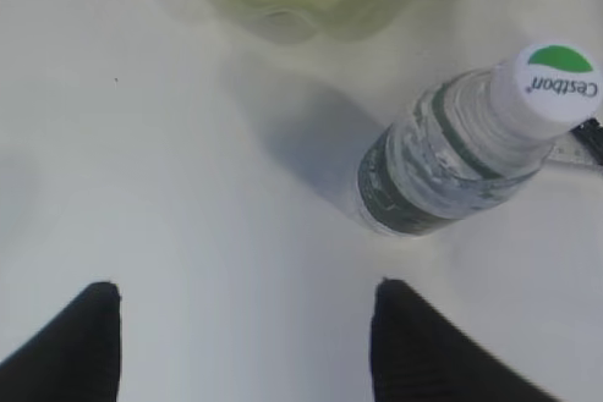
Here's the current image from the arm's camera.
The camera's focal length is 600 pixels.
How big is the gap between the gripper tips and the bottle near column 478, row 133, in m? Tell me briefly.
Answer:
The separation between the fingertips and the bottle near column 478, row 133 measures 0.146 m.
